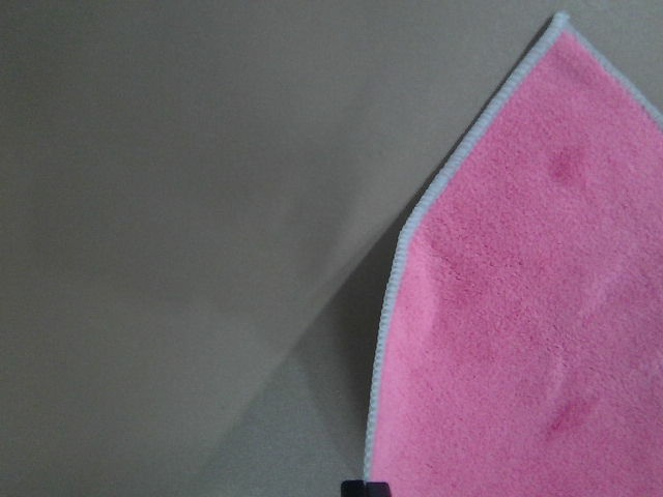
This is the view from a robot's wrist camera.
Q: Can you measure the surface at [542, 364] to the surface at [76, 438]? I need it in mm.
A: Close to 218 mm.
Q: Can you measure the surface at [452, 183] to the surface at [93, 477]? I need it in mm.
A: Close to 209 mm.
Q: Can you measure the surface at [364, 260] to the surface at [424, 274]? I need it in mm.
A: Close to 29 mm.
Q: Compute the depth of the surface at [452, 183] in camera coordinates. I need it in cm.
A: I'd say 22.4 cm.
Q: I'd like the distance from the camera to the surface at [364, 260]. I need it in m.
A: It's roughly 0.222 m from the lens.
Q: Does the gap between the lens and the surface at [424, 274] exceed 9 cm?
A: yes
